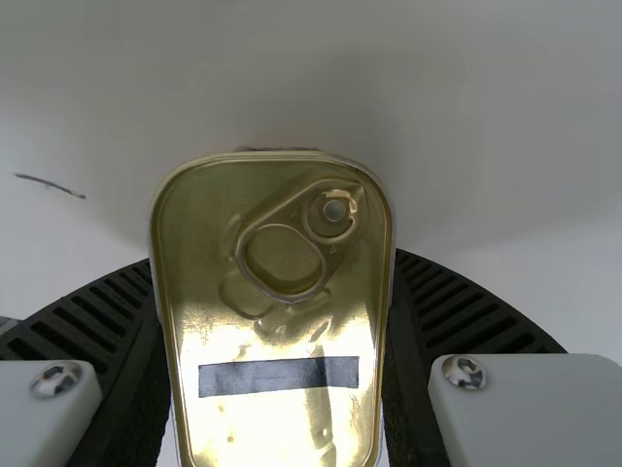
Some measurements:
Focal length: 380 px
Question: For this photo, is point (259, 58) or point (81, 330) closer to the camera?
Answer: Point (81, 330).

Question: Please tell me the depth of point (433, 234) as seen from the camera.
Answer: 0.143 m.

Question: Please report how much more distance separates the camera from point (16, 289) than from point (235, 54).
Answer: 0.020 m.

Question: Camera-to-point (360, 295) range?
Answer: 0.088 m.

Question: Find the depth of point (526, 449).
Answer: 0.052 m.

